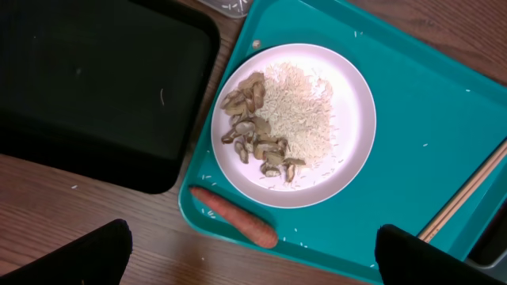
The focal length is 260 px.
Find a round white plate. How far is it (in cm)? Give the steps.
Location: (319, 182)
Opposite edges: (211, 125), (375, 125)
Size in the image = 375 - 211 = 164 px
Real size ~ 18.7 cm
Distance from the camera = focal length * real size / size in the image = 260 * 18.7 / 164 = 29.6 cm
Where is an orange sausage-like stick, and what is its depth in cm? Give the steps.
Location: (257, 230)
Opposite edges: (192, 187), (276, 244)
Size in the image = sqrt((276 - 192)**2 + (244 - 187)**2) = 102 px
Real size ~ 12.5 cm
Distance from the camera = focal length * real size / size in the image = 260 * 12.5 / 102 = 31.9 cm
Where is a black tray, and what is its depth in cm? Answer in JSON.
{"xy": [96, 52], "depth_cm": 26.1}
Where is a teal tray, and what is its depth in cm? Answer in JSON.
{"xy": [440, 104], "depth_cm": 31.8}
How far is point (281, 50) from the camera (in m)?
0.270
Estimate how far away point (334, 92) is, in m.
0.295
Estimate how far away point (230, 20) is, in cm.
26.8
